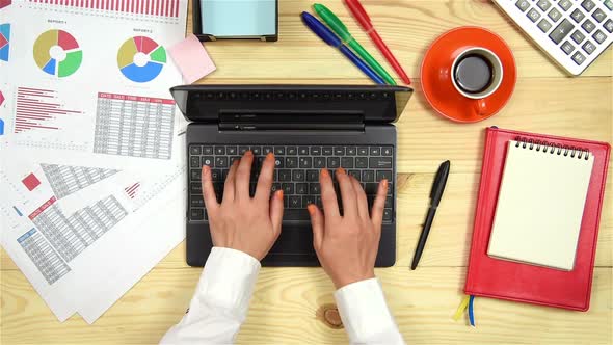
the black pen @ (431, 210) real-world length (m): 0.144
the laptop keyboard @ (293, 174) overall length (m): 0.255
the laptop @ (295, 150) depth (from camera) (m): 0.896
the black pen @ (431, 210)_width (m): 0.010
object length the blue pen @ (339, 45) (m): 0.137
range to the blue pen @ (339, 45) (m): 0.917
